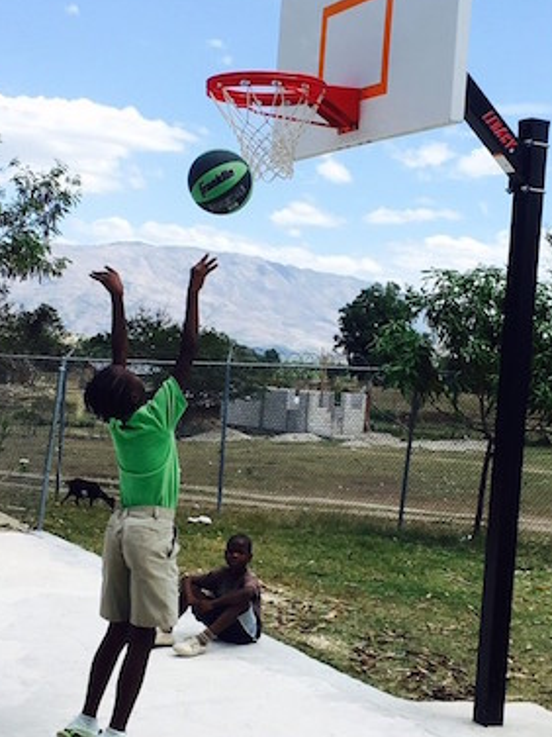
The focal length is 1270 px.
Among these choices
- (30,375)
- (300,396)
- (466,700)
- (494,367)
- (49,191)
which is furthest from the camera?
(300,396)

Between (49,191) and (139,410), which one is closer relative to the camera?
(139,410)

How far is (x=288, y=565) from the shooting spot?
1159 cm

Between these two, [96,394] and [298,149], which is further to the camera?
[298,149]

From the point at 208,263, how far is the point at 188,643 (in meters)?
3.11

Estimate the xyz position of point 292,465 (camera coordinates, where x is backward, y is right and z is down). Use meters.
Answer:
(-24.72, 0.32, 1.89)

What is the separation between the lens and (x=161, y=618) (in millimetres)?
4613

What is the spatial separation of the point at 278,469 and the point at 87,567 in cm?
1364

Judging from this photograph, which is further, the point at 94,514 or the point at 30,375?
the point at 30,375

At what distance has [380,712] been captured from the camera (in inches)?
248

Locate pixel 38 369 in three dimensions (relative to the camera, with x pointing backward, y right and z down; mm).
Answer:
(-32275, -6044, 28)

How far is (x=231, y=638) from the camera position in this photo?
7.70 metres

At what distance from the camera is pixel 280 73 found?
7.63 m

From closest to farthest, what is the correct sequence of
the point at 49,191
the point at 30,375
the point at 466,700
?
the point at 466,700
the point at 49,191
the point at 30,375

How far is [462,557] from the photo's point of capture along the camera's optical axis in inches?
515

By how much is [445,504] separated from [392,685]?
12.7m

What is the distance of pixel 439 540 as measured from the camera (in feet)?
47.4

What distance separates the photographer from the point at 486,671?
6218mm

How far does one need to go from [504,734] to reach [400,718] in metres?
0.51

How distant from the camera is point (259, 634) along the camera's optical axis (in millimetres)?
7774

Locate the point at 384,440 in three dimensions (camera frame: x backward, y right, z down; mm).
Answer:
(-35801, 3069, 2021)

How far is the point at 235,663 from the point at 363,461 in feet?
65.0

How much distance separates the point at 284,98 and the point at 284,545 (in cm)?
623
